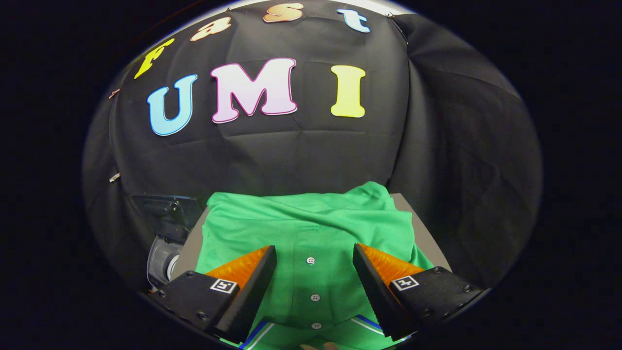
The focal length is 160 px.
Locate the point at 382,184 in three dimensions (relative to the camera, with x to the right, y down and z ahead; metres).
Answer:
(0.377, 0.020, 0.832)

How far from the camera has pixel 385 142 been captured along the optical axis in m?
0.70

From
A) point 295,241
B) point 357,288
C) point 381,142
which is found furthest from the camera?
point 381,142

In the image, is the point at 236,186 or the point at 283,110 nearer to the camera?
the point at 283,110

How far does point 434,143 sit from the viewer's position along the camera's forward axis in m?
0.57

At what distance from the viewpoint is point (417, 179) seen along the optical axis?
680 millimetres

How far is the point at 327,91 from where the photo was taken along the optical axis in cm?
55.4

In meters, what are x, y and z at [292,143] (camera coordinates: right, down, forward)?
(-0.094, -0.185, 0.651)

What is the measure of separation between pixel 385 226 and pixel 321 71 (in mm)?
665

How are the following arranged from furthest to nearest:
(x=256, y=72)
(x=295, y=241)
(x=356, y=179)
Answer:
(x=356, y=179) → (x=256, y=72) → (x=295, y=241)

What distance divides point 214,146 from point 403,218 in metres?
0.72

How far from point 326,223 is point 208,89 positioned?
0.71m

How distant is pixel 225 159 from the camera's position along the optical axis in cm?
62.1

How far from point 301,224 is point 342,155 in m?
0.59

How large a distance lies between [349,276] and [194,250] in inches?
8.70

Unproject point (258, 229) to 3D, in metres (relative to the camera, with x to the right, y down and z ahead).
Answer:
(-0.069, 0.066, 0.176)

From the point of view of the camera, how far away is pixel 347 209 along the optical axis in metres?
0.19

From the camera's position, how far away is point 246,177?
68.6 centimetres

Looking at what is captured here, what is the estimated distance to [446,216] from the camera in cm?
55.6

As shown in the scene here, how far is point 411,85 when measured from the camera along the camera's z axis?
53.6 cm

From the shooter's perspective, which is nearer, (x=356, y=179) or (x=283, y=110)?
(x=283, y=110)

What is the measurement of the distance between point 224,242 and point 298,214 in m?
0.10

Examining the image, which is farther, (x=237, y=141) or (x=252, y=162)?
(x=252, y=162)
